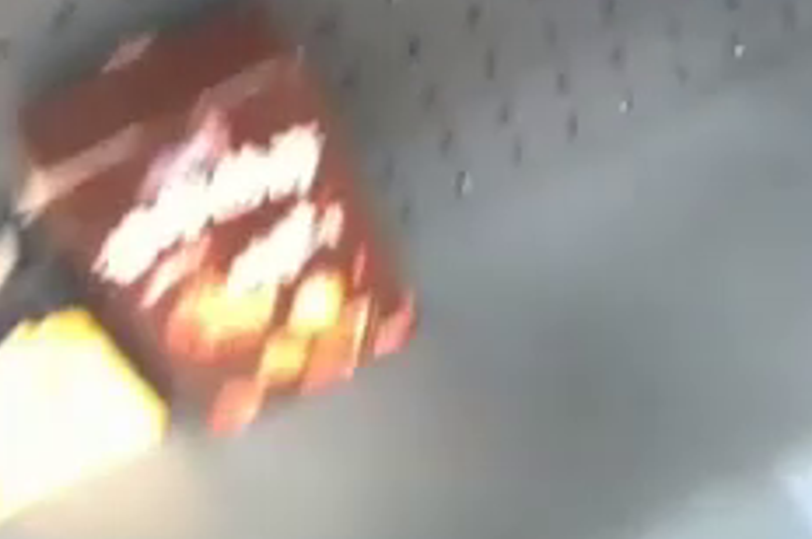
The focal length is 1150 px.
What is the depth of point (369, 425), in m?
0.415
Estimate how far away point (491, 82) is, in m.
0.443
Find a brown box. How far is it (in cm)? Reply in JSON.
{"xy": [194, 180], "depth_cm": 35.6}
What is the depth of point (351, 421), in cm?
41.7
